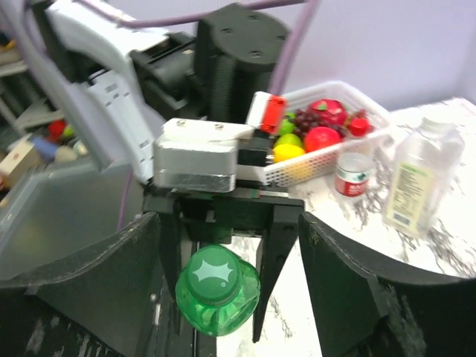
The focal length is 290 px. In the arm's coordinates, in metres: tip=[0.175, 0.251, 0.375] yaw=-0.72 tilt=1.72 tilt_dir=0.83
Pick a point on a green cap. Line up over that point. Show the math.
Green cap: at (212, 271)
Where the gripper would land: (247, 287)
Offset right in the picture ≈ -0.011 m
Offset up in the picture ≈ -0.018 m, ignoring height (the point only appears above the landing spot because of the viewpoint)
Picture right, in the arm's axes = (cos(yaw), sin(yaw)) = (cos(-0.72), sin(-0.72)) = (0.752, -0.659)
Picture up, in the arm's axes = (-sin(yaw), cos(yaw)) = (0.659, 0.752)
Move = offset right · picture right + offset up · picture up = -0.011 · (0.752, -0.659) + (-0.018) · (0.659, 0.752) = (-0.020, -0.006) m
Target = tip + move = (0.175, 0.251) + (-0.020, -0.006) = (0.155, 0.245) m
Length of the move = √((-0.020)² + (-0.006)²) = 0.021 m
Already lined up (within 0.02 m)? 0.021 ≥ 0.02, so no
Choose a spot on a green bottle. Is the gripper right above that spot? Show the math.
Green bottle: at (217, 288)
Where the gripper would land: (247, 287)
Offset right in the picture ≈ -0.009 m
Offset up in the picture ≈ -0.026 m
Picture right, in the arm's axes = (cos(yaw), sin(yaw)) = (cos(-0.72), sin(-0.72)) = (0.752, -0.659)
Picture up, in the arm's axes = (-sin(yaw), cos(yaw)) = (0.659, 0.752)
Move = offset right · picture right + offset up · picture up = -0.009 · (0.752, -0.659) + (-0.026) · (0.659, 0.752) = (-0.024, -0.014) m
Target = tip + move = (0.175, 0.251) + (-0.024, -0.014) = (0.151, 0.237) m
Length of the move = √((-0.024)² + (-0.014)²) = 0.028 m
Lined up (within 0.02 m)? 0.028 ≥ 0.02, so no
